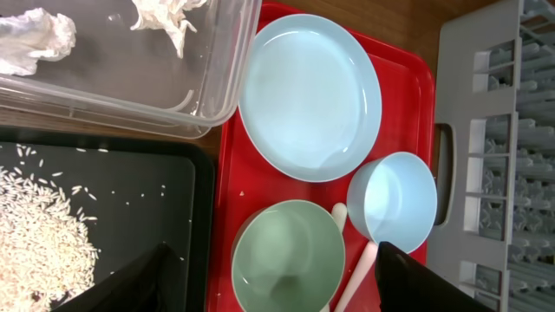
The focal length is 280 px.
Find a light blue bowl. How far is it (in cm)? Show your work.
Pixel: (310, 100)
Edges: (295, 177), (330, 21)
Apparent size = √((330 - 295)² + (177 - 21)²) = 160 px
Real size ≈ 18.3 cm
Depth = focal length · real size / apparent size = 280 · 18.3 / 160 = 32.0 cm
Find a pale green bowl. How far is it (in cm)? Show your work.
Pixel: (288, 263)
Edges: (232, 256), (344, 256)
Apparent size = 344 - 232 = 112 px
Real size ≈ 11.5 cm
Depth = focal length · real size / apparent size = 280 · 11.5 / 112 = 28.8 cm
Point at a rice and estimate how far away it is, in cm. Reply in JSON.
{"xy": [48, 255], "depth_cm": 22.3}
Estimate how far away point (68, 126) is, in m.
0.232
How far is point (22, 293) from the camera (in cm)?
21.5
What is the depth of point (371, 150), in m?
0.366
